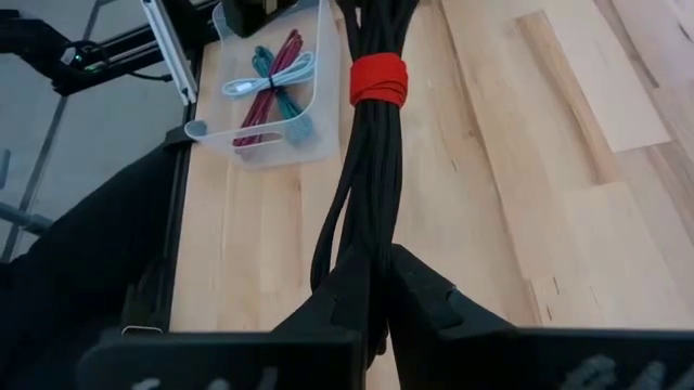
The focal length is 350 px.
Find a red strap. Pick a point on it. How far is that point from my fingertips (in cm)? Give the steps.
Where the fingertips would meet: pixel (378, 257), depth ≈ 10.9 cm
Red strap: pixel (378, 79), depth ≈ 10.8 cm
Ahead = object depth - fingertip depth = 10.8 - 10.9 = -0.1 cm
Right of the fingertips ≈ 0.0 cm
Down from the fingertips ≈ -5.5 cm
Distance = √(ahead² + right² + down²) = √((-0.1)² + 0.0² + (-5.5)²) = 5.5 cm
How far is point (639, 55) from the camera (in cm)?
31.2
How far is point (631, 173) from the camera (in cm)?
27.7
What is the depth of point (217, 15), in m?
0.481
